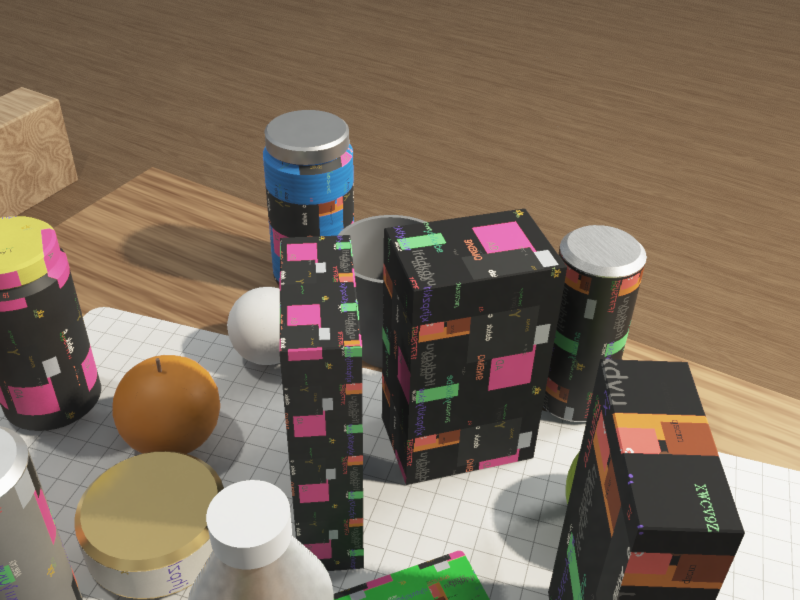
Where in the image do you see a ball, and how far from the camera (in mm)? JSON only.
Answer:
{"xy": [256, 325], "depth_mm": 608}

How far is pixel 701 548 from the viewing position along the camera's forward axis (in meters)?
0.323

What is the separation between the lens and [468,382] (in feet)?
1.692

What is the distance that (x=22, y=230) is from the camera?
53.5cm

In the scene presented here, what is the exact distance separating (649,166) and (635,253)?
171.4 centimetres

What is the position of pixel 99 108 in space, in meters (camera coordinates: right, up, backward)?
(-0.803, 0.512, -2.333)

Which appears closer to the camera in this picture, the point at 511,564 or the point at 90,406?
the point at 511,564

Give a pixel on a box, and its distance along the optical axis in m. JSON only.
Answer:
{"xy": [467, 341], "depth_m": 0.494}

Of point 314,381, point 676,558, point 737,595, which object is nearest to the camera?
point 676,558

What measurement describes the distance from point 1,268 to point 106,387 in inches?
5.70

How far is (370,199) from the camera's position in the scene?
6.594 ft

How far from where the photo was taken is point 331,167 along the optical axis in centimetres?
63.5

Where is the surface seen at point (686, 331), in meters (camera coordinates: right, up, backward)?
(0.548, -0.060, -1.669)

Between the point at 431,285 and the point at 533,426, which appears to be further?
the point at 533,426

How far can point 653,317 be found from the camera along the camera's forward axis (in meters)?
1.699

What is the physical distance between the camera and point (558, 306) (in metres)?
0.497

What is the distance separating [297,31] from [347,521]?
2.507 meters

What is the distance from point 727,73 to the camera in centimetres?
259.2

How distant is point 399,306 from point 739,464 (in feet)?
0.861
